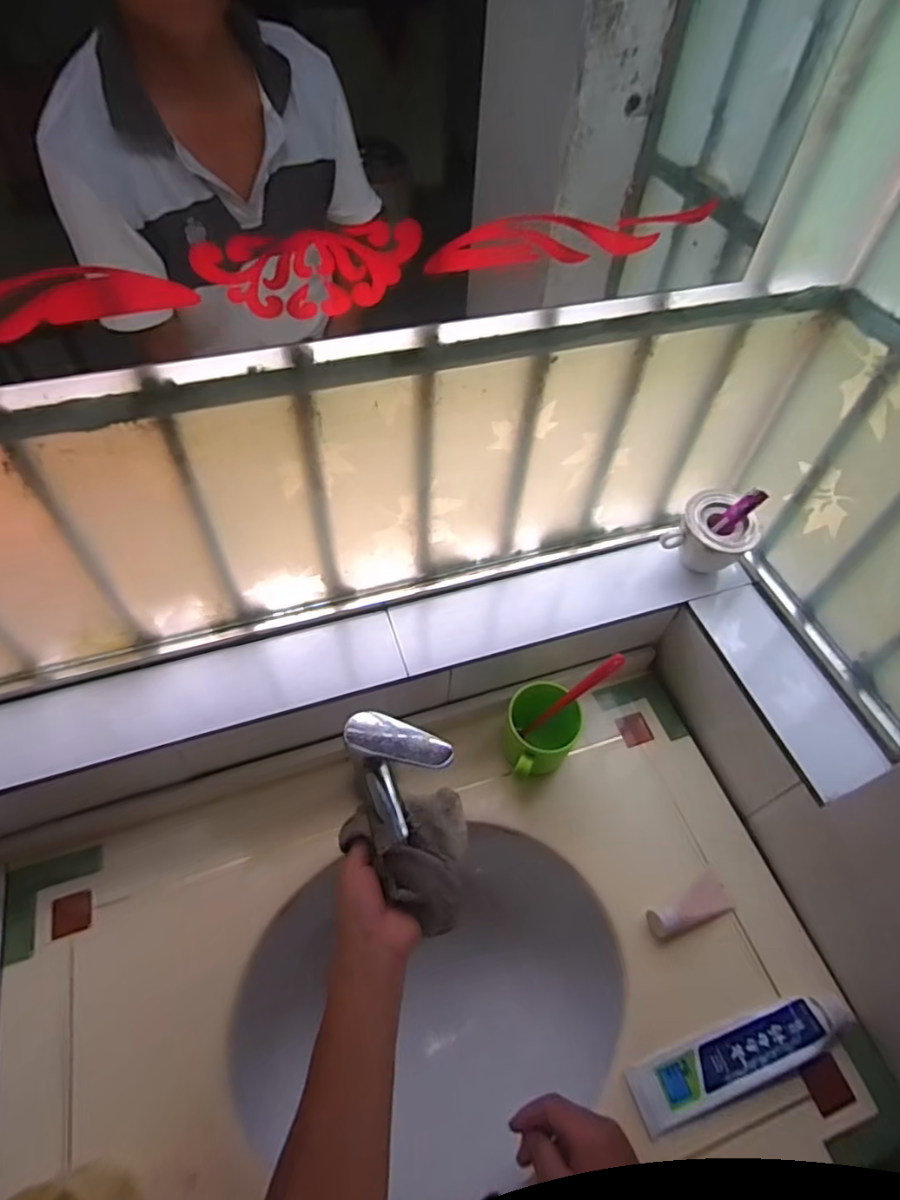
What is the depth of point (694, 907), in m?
0.609
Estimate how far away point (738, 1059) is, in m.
0.529
